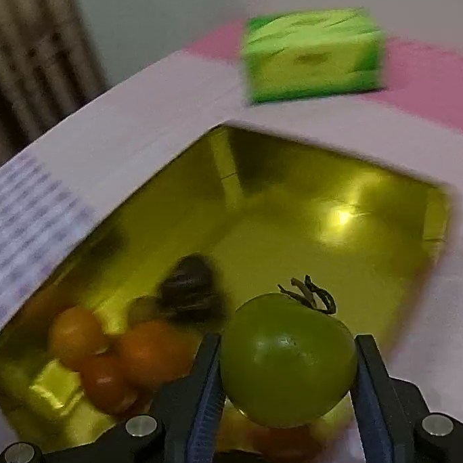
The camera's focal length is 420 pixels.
- would the green tomato be more than 2.5 inches across
Return a boolean.
- False
- Please tell me the depth of the green tissue box as seen from the camera. In inches, please.
- 14.0 inches
- how far is it the gold metal tray at (290, 200) to the green tissue box at (314, 57)
In inches, please.
- 6.0 inches
